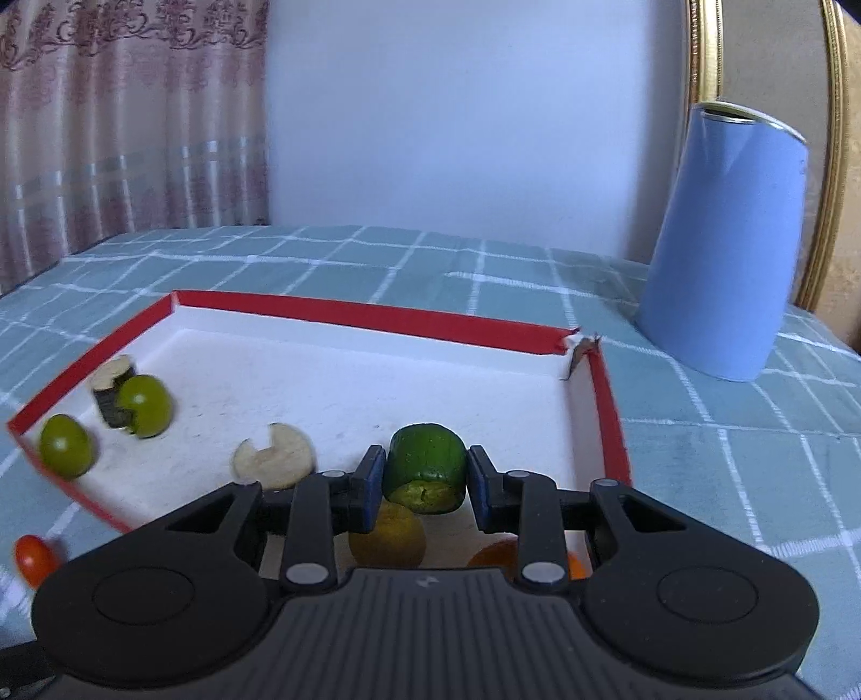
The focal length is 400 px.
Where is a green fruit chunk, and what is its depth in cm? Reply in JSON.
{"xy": [425, 467], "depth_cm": 12.2}
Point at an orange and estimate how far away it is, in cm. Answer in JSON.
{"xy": [500, 555], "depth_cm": 10.8}
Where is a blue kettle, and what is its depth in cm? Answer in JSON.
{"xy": [713, 302], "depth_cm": 26.5}
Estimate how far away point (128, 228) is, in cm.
81.9
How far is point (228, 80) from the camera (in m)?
0.952
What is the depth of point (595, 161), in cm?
79.2
